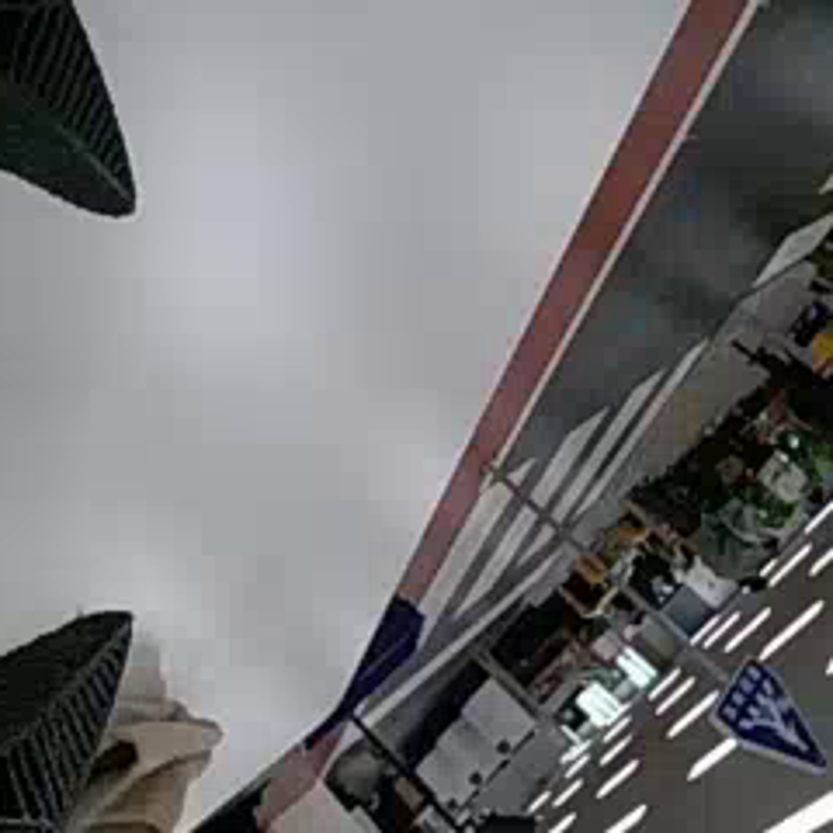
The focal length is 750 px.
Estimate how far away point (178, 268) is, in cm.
28.6
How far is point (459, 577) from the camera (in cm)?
557.7
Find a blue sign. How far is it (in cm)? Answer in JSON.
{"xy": [758, 716], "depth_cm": 320.1}
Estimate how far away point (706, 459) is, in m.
9.074
